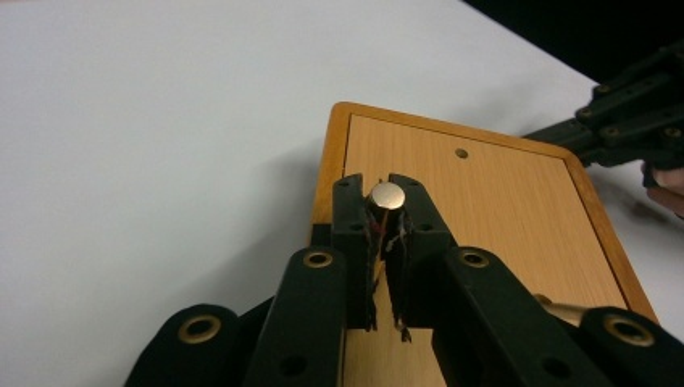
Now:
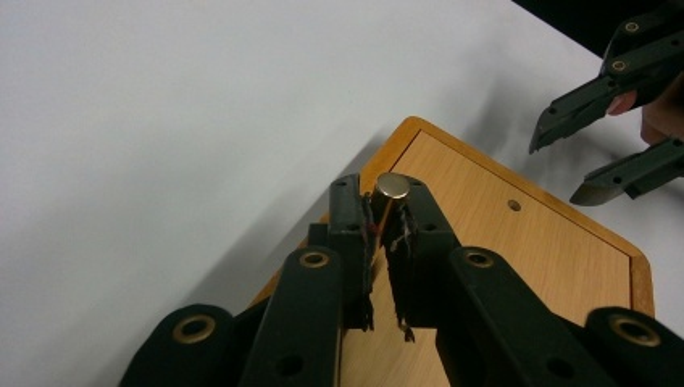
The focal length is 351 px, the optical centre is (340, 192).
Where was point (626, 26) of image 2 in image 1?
moved
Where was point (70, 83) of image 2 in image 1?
[255, 105]
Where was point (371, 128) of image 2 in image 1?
hidden
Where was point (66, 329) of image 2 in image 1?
[240, 245]
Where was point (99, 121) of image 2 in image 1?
[269, 130]
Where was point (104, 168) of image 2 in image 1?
[269, 158]
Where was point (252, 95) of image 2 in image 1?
hidden
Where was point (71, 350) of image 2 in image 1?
[242, 258]
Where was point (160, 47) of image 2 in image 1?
[310, 90]
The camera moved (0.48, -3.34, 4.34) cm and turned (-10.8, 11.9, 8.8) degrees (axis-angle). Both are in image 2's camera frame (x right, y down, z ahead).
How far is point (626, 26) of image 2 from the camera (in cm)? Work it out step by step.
In image 1: it moved, so can't triangulate
Estimated depth ≈ 16.4 cm
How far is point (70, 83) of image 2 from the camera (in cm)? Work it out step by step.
In image 1: (255, 105)
Lens distortion: small
Without the rotation = (255, 105) rotated by (10.8, -11.9, -8.8) degrees = (143, 42)
Parallax in x = 143 - 70 = 73 px
Pixels from centre = 143 - 340 = -197 px
Depth = (focal length · move right - pixels from centre · move ahead) / parallax = (351 · 0.48 - (-197) · 4.34) / 73 = (168.48 - (-854.98)) / 73 = 1023.46 / 73 = 14.0 cm
